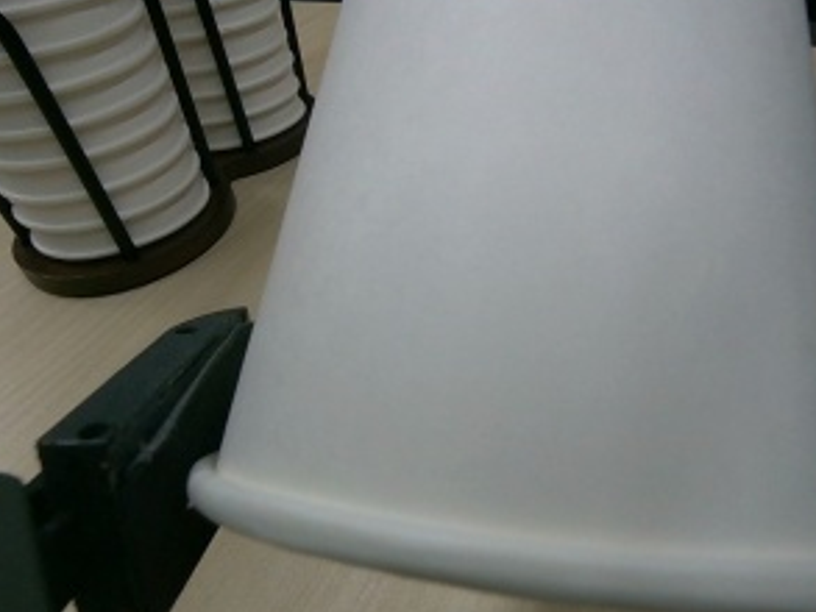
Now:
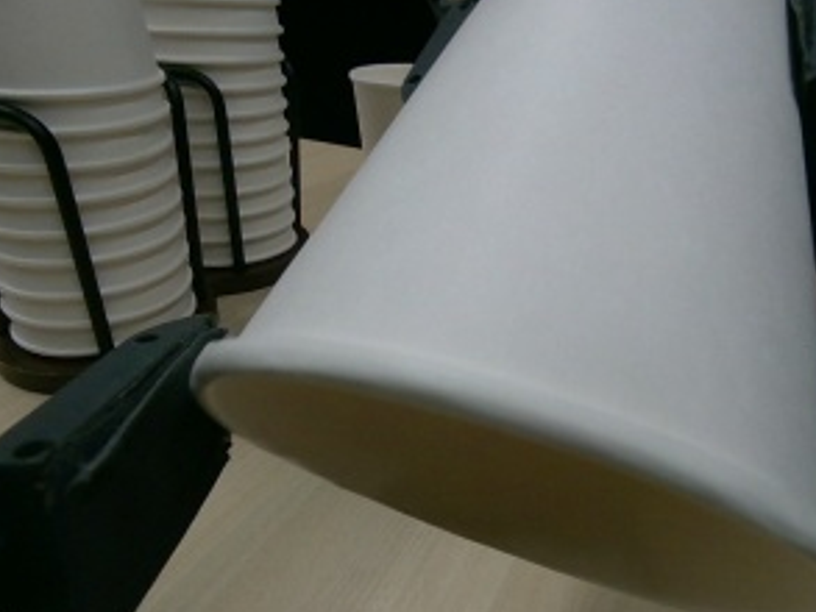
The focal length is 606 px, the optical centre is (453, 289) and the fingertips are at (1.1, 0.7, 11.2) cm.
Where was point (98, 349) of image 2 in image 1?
[118, 248]
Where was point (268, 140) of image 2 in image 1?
out of view
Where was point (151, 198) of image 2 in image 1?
[134, 78]
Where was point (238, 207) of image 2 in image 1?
[234, 80]
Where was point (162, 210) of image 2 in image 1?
[150, 90]
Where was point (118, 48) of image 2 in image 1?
out of view
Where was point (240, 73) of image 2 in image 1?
out of view
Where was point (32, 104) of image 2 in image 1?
out of view
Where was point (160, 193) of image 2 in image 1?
[142, 71]
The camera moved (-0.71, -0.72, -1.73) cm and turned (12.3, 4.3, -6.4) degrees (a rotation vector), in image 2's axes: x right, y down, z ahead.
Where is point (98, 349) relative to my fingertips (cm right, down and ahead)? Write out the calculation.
Match in image 1: (118, 248)
Lens distortion: small
Corrected for the turn = (118, 248) rotated by (-12.3, -4.3, 6.4) degrees = (55, 338)
Disparity in x = 55 - 98 = -43 px
Pixels from centre = 55 - 453 = -398 px
Depth = (focal length × move right - pixels from centre × move ahead) / disparity = (606 × (-0.71) - (-398) × (-1.73)) / (-43) = (-430.26 - 688.54) / (-43) = -1118.8 / (-43) = 26.0 cm
Right of the camera ≈ -15.4 cm
Down from the camera ≈ 2.6 cm
Offset = (right, down, depth) - fingertips = (-15.4, 2.6, 26.0) - (1.1, 0.7, 11.2) = (-16.5, 1.9, 14.8) cm
If I closed now, would that point be between the fingertips? no
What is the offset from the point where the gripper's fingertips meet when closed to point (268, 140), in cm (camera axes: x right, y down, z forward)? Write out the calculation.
Match in image 1: out of view, so can't triangulate
Estimated depth ≈ 32.0 cm
Right of the camera = (x - centre x) × depth / focal length = (268 - 453) × 32.0 / 606 = -9.8 cm
Down from the camera = (y - centre y) × depth / focal length = (140 - 289) × 32.0 / 606 = -7.9 cm
Offset = (right, down, depth) - fingertips = (-9.8, -7.9, 32.0) - (1.1, 0.7, 11.2) = (-10.9, -8.6, 20.8) cm
If I closed now, would that point be between the fingertips? no
